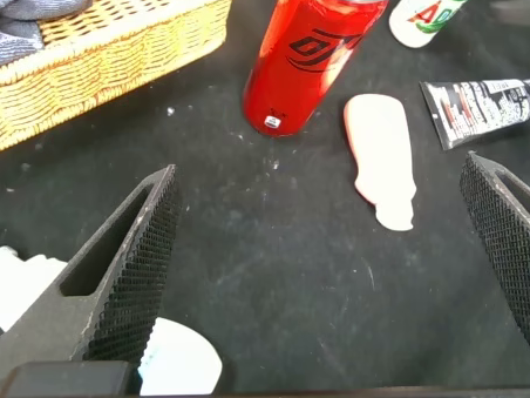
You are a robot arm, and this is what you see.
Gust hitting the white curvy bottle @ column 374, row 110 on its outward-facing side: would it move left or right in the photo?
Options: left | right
left
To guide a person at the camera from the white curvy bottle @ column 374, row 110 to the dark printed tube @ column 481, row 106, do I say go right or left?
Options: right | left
right
